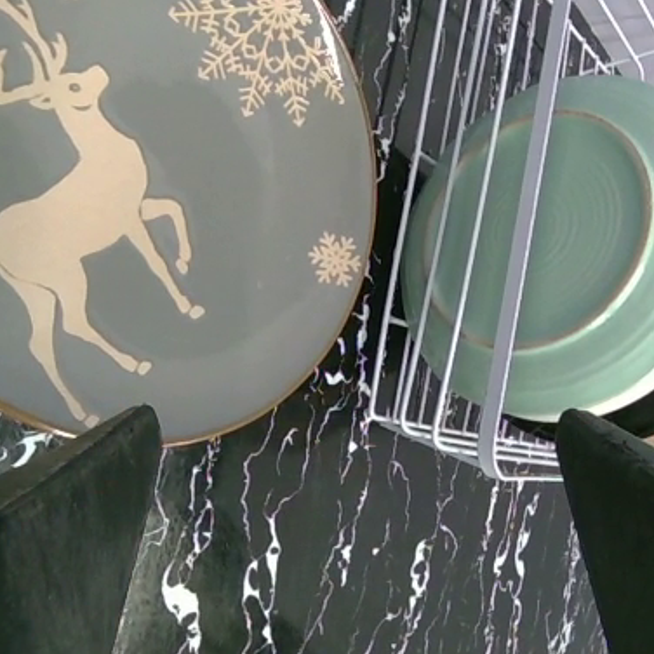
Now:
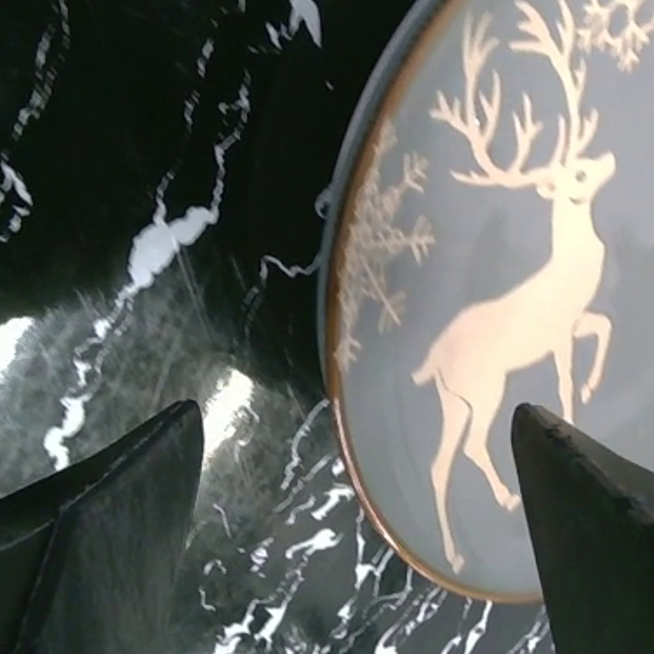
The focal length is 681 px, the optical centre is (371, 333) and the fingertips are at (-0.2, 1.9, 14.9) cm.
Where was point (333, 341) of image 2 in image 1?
out of view
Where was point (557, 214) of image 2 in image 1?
[66, 121]
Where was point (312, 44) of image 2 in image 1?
out of view
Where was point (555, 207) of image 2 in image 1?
[61, 115]
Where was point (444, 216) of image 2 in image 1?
out of view
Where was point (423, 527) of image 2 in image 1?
[37, 395]
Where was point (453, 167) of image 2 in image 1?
out of view
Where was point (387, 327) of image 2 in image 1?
out of view
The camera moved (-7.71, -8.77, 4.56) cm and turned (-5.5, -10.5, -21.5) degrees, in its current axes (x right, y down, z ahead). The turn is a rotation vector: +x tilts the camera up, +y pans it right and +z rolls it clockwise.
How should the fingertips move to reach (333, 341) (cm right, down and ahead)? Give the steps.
Same point in image 1: out of view, so can't triangulate
Depth: about 14.6 cm
Right of the camera = (x - centre x) * depth / focal length = (333 - 371) * 14.6 / 681 = -0.8 cm
Down from the camera = (y - centre y) * depth / focal length = (341 - 333) * 14.6 / 681 = 0.2 cm
Offset = (right, down, depth) - fingertips = (-0.8, 0.2, 14.6) - (-0.2, 1.9, 14.9) = (-0.6, -1.7, -0.3) cm
Between the fingers? maybe
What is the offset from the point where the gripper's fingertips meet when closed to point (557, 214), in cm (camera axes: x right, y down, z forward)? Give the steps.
Same point in image 1: (66, 121)
Lens distortion: small
With the camera's turn undone = (66, 121) rotated by (5.5, 10.5, 21.5) degrees = (301, -13)
Shift in x = 301 - 557 = -256 px
Pixels from centre = 301 - 371 = -70 px
Depth = (focal length * move right - pixels from centre * move ahead) / shift = (681 * (-7.71) - (-70) * 4.56) / (-256) = (-5250.51 - (-319.2)) / (-256) = -4931.31 / (-256) = 19.3 cm
Right of the camera = (x - centre x) * depth / focal length = (557 - 371) * 19.3 / 681 = 5.3 cm
Down from the camera = (y - centre y) * depth / focal length = (214 - 333) * 19.3 / 681 = -3.4 cm
Offset = (right, down, depth) - fingertips = (5.3, -3.4, 19.3) - (-0.2, 1.9, 14.9) = (5.5, -5.3, 4.4) cm
Between the fingers? no
